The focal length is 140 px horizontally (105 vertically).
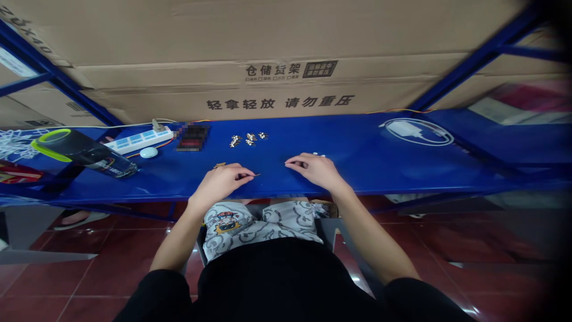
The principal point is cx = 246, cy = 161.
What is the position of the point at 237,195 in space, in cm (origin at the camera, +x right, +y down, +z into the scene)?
(-3.7, 17.6, 55.3)

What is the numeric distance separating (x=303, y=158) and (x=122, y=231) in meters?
1.40

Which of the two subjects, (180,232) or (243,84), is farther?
(243,84)

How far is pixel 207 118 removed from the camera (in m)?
0.54

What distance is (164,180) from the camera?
478 millimetres

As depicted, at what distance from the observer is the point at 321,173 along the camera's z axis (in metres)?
0.30

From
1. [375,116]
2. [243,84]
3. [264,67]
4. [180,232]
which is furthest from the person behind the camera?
[375,116]

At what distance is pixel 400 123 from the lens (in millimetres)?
453

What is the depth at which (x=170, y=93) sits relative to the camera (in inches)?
17.29

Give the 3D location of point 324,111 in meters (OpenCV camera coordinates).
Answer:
(0.292, -0.245, 0.530)

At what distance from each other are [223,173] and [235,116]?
1.168ft

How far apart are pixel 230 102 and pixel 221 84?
3.13 inches

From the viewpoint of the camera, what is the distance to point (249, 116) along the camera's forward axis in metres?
0.54

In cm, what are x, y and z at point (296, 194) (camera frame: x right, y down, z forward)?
(19.0, 16.8, 54.2)

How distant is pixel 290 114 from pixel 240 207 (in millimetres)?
519

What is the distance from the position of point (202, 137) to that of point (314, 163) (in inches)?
14.65

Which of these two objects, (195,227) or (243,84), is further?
(243,84)

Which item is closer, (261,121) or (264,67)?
(264,67)

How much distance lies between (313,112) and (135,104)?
0.62 metres

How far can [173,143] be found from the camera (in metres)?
0.47

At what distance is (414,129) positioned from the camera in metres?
0.43

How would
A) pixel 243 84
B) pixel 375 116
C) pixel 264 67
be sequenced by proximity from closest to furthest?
pixel 264 67 < pixel 243 84 < pixel 375 116

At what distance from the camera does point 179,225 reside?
0.28 metres
